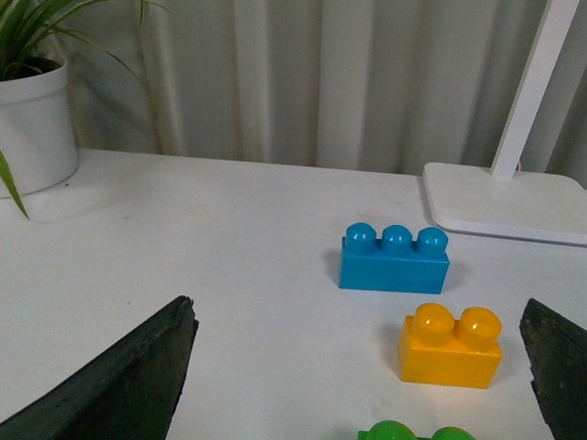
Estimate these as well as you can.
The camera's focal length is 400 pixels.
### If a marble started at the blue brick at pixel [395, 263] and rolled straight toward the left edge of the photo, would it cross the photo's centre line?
Yes.

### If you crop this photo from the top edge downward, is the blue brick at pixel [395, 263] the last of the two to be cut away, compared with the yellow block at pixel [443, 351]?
No.

